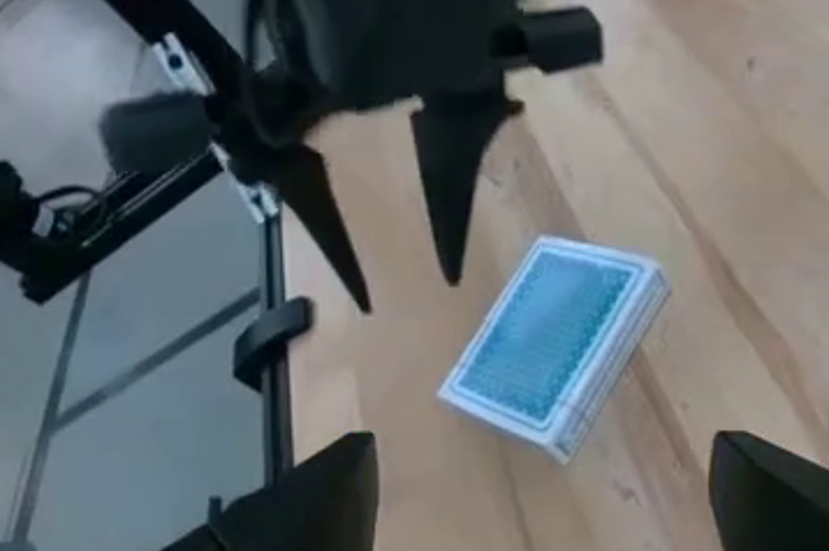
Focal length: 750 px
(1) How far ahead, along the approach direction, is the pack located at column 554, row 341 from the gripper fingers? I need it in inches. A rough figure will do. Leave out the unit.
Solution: 8
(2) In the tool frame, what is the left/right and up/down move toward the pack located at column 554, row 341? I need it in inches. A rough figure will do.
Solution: right 1; down 2
